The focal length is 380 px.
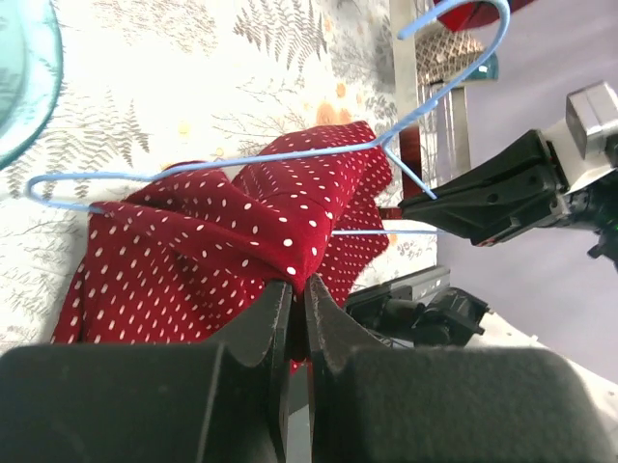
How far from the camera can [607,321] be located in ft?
2.187

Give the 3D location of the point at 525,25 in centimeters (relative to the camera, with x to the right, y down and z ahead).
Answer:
(40.2, -37.6, 67.0)

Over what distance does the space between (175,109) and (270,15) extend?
17.0 centimetres

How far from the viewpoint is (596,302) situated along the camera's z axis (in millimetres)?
671

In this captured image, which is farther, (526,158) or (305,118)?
(305,118)

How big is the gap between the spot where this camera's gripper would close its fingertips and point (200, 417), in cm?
11.2

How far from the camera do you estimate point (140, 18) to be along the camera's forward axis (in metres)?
0.298

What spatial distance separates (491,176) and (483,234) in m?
0.062

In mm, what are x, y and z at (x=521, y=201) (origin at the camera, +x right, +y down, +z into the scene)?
(185, -29, 315)

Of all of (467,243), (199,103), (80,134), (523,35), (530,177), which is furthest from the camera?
(467,243)

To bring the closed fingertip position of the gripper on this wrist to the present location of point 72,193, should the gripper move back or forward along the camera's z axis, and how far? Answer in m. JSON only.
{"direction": "forward", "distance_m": 0.116}

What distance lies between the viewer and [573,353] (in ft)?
2.325

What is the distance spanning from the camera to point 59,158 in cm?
25.9

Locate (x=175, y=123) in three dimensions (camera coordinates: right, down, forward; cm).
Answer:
(-10.8, -9.6, 32.4)

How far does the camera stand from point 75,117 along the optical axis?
265 millimetres

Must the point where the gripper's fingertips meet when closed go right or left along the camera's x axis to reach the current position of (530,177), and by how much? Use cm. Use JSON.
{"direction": "right", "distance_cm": 18.9}

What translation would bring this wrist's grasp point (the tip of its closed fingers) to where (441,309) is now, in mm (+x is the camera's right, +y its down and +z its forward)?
(192, 83, 363)

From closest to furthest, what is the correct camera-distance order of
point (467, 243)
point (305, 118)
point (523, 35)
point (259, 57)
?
point (259, 57), point (305, 118), point (523, 35), point (467, 243)

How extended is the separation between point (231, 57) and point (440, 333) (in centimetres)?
42.0

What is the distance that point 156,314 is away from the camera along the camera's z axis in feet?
1.003

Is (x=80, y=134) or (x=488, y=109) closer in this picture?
(x=80, y=134)

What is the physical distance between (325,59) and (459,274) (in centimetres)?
55.3

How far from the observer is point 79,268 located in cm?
26.2

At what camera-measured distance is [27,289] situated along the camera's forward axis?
24.7 cm

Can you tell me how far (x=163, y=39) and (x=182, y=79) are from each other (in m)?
0.034

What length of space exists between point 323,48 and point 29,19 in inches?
12.74

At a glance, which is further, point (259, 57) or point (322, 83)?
point (322, 83)
